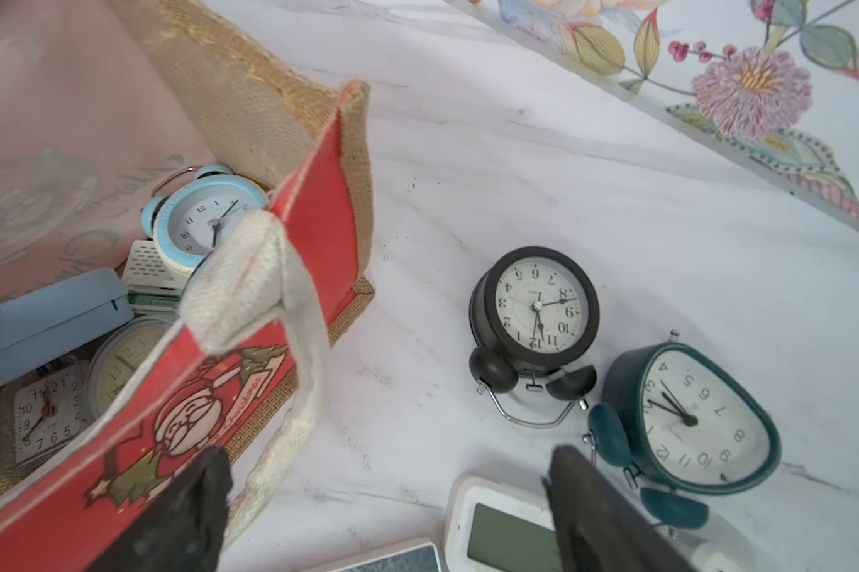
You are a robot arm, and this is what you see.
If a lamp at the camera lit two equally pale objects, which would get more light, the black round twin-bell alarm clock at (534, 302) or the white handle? the white handle
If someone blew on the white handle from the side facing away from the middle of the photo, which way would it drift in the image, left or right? right
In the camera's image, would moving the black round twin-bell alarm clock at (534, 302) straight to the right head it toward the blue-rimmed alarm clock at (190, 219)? no
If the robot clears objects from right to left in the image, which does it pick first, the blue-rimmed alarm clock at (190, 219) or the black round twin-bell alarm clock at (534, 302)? the black round twin-bell alarm clock
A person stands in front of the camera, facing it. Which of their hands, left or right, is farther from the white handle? left
